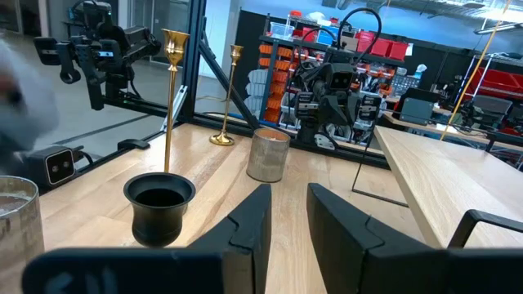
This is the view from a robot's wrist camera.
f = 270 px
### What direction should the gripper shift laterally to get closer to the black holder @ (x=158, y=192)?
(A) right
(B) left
B

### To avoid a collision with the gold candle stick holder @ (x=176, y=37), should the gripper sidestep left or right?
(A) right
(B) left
A

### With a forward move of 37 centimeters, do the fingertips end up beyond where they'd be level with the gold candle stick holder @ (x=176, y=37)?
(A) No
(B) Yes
B

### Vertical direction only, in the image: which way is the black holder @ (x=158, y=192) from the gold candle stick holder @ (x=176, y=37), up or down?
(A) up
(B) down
B

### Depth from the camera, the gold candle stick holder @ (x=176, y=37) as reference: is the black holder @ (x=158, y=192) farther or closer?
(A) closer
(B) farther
A

